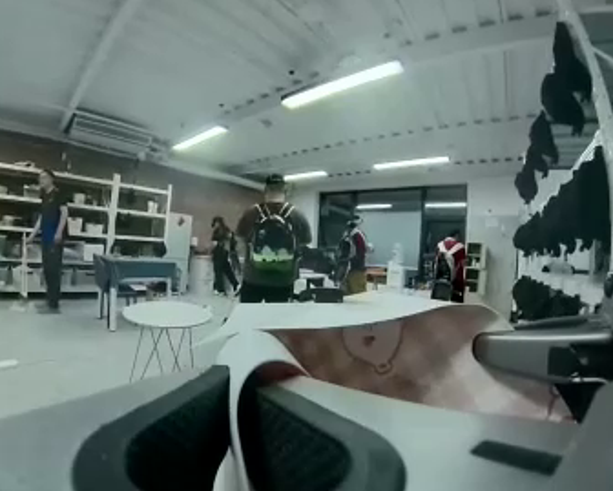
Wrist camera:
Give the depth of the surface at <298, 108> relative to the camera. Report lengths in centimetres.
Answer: 328.8
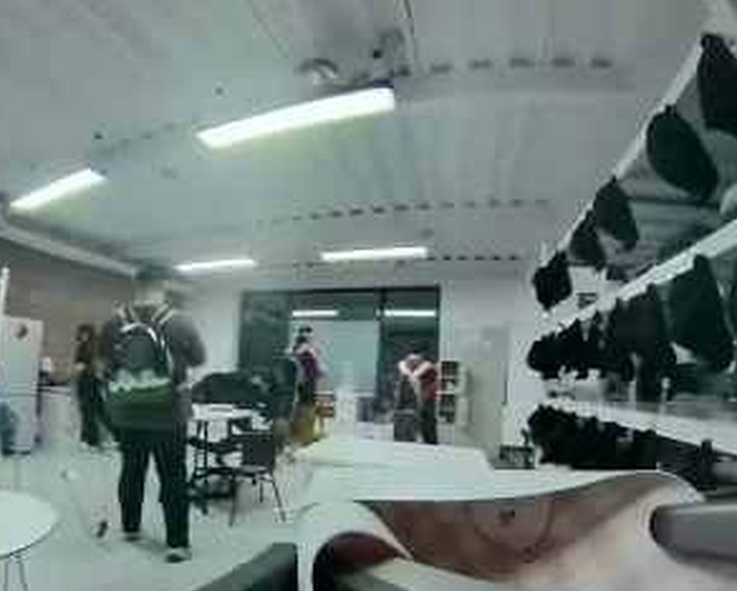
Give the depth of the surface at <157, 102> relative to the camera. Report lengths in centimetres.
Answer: 225.0
